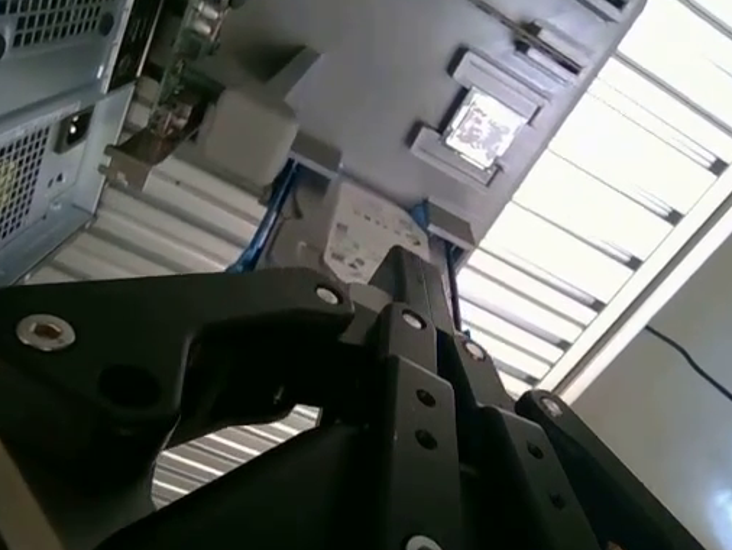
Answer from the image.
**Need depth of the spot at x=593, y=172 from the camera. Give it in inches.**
14.1 in or so.

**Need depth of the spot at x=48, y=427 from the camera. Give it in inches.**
2.6 in or so.

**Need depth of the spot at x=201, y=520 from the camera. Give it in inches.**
2.5 in or so.

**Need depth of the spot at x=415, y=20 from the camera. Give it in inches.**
12.3 in or so.

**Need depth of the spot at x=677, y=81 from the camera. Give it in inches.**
13.0 in or so.

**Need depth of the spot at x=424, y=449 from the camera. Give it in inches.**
3.1 in or so.

